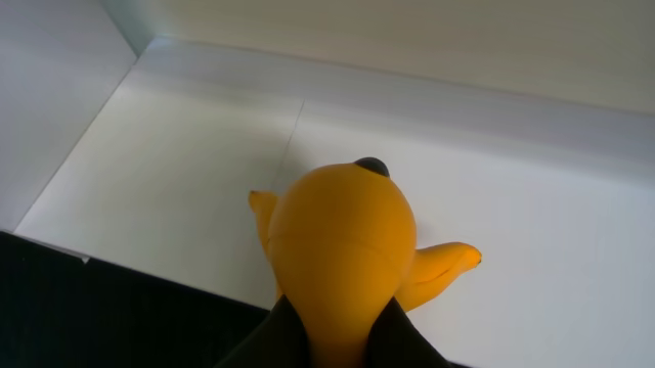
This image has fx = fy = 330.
Estimate the distance between the camera and the orange duck at column 343, row 250. Reply in plain English.
The depth of the orange duck at column 343, row 250 is 71 mm.
How much farther from the camera is the point at column 573, row 101 than the point at column 202, row 343? Reply in plain English.
The depth gap between the point at column 202, row 343 and the farther point at column 573, row 101 is 53 mm.
Determine whether the point at column 148, row 292 is located at a distance greater than 130 mm from the camera.
Yes
I'd like the distance from the camera to the point at column 376, row 113. Reply in plain English.
The camera is separated from the point at column 376, row 113 by 255 mm.
what's the real distance the orange duck at column 343, row 250 to the point at column 147, row 247
Reply in plain English.
Taking depth into account, the orange duck at column 343, row 250 and the point at column 147, row 247 are 188 mm apart.
For the log: distance between the point at column 148, row 292 and the point at column 191, row 80? Reply in plain English.
Measured point to point, the point at column 148, row 292 and the point at column 191, row 80 are 174 mm apart.
Can you tell how far the point at column 191, row 80 is from the camera? Reply in plain English.
The estimated depth of the point at column 191, row 80 from the camera is 283 mm.
